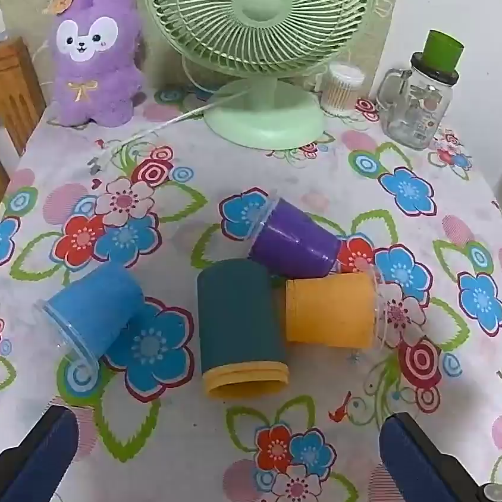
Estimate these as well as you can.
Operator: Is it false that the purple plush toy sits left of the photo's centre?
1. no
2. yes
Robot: 1
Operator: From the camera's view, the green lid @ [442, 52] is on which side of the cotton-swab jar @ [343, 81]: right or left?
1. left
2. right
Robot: 2
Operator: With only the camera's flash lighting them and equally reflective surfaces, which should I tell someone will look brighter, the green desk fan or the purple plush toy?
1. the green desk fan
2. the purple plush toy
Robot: 1
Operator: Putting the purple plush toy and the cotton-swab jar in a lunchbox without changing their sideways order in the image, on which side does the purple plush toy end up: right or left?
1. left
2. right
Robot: 1
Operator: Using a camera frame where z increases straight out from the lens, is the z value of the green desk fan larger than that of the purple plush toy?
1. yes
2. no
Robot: 2
